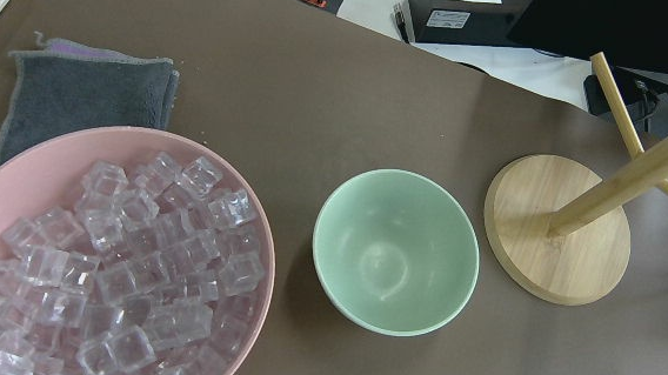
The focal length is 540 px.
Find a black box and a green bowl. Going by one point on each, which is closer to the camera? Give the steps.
Black box: pixel (440, 21), depth ≈ 69.1 cm
Green bowl: pixel (396, 248), depth ≈ 47.0 cm
Comparison: 47.0 < 69.1
Closer to the camera: green bowl
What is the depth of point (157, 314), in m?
0.369
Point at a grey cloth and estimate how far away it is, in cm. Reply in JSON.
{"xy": [74, 86], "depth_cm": 47.1}
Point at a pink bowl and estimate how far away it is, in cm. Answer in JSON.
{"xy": [33, 181], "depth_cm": 36.7}
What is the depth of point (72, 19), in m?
0.507
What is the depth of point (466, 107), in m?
0.568
